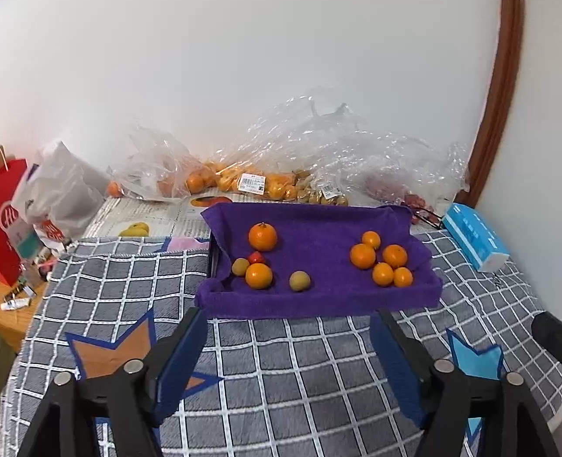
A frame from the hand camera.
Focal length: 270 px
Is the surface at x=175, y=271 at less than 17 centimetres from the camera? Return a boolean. False
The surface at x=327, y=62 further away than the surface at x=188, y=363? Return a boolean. True
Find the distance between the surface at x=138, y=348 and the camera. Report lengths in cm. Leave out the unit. 24.9
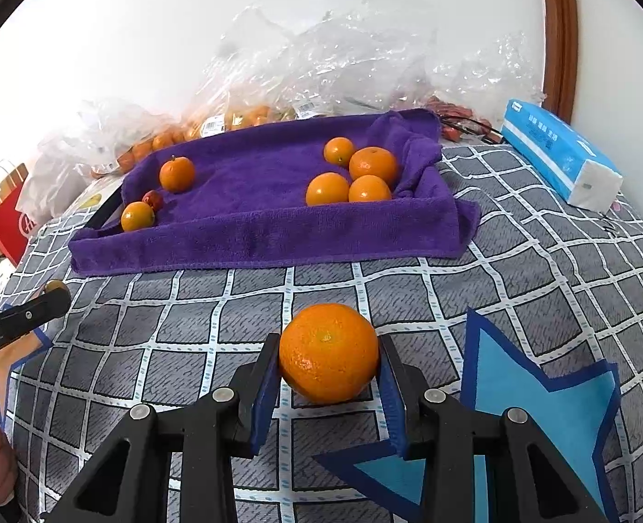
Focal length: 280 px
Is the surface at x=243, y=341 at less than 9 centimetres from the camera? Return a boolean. False
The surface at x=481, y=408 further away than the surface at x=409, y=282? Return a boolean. False
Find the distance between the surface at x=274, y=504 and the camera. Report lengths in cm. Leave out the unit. 8.0
